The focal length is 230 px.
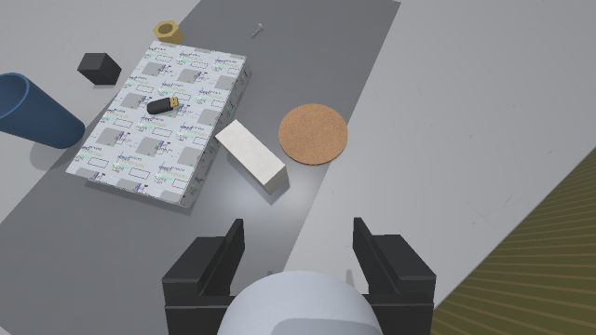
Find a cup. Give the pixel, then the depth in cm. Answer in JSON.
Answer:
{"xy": [35, 113], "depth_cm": 27.0}

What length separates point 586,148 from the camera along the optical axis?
0.294 m

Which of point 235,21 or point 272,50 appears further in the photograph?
point 235,21

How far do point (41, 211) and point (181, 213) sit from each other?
18.3 centimetres

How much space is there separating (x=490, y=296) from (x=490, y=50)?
0.424 m

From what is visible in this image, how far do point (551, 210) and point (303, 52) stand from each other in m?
0.644

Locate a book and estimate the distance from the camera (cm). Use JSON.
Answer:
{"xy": [169, 137], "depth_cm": 29.0}

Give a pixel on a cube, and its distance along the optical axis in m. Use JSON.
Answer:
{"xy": [100, 69], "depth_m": 0.340}

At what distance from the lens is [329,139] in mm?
309

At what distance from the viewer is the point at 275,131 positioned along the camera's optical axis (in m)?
0.322

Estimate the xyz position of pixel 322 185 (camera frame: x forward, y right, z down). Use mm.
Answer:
(291, 31, 23)

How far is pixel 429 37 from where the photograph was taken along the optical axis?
37.6 cm

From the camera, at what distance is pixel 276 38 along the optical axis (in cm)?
39.0

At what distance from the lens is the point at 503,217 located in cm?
26.7

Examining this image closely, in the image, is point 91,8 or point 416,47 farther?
point 91,8

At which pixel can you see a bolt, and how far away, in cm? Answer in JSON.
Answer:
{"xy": [256, 30], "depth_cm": 39.0}

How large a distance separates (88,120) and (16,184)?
0.394 ft

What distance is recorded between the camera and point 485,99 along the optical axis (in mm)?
328

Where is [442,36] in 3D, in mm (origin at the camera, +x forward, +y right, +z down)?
(376, 237, -214)

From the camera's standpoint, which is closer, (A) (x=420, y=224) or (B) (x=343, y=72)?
(A) (x=420, y=224)

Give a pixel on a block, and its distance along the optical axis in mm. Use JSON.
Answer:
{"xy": [253, 156], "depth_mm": 259}

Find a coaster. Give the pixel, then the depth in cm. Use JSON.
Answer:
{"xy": [313, 134], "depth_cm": 31.3}

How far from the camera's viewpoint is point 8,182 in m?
0.312
